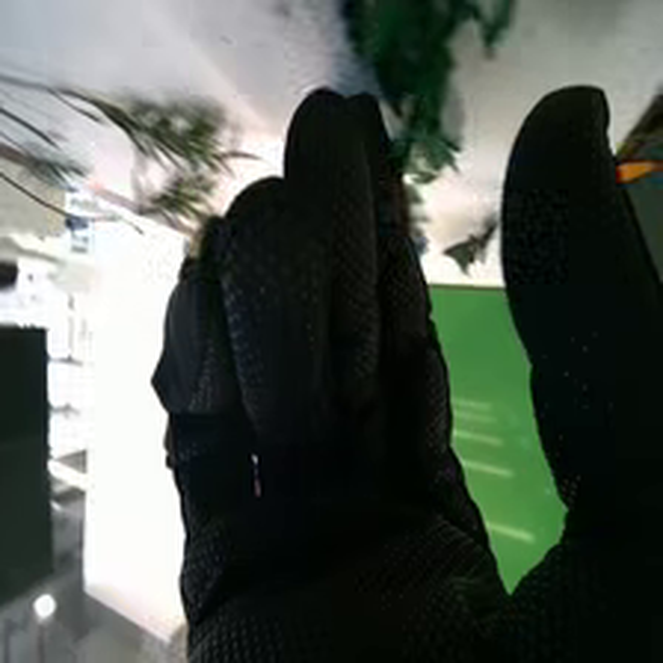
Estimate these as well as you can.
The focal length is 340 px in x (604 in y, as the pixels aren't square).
front-most of pixel (x=445, y=312), pixel (x=128, y=569) ... pixel (x=445, y=312)
pixel (x=170, y=596) range from camera ... 2.8 meters
viewer distance to pixel (x=155, y=472) ... 2.9 meters
spatial distance pixel (x=128, y=569) to pixel (x=170, y=596) ... 0.4 meters
